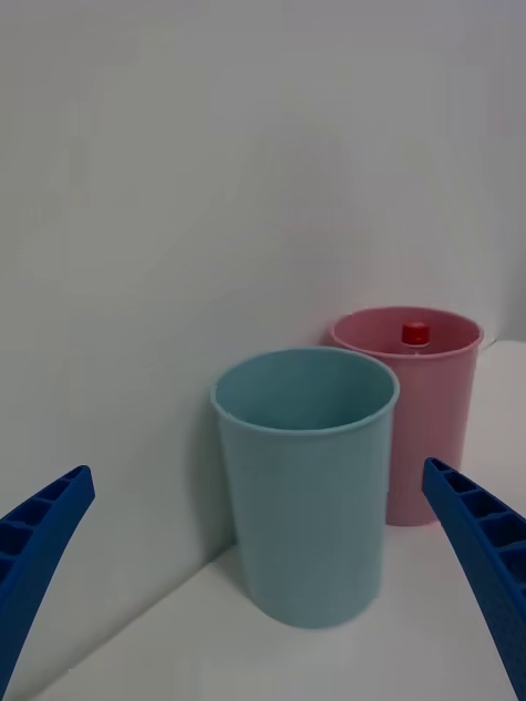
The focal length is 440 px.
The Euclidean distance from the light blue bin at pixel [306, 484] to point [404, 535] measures 23.7 cm.
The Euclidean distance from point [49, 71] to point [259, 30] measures 19.6 cm.
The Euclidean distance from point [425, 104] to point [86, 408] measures 56.1 cm.
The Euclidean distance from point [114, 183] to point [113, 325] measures 10.9 cm.
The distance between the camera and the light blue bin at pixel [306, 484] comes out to 34.1 cm.
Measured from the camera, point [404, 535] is 50.4 cm away.
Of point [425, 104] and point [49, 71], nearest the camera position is point [49, 71].
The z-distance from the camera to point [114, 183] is 32.8 cm.
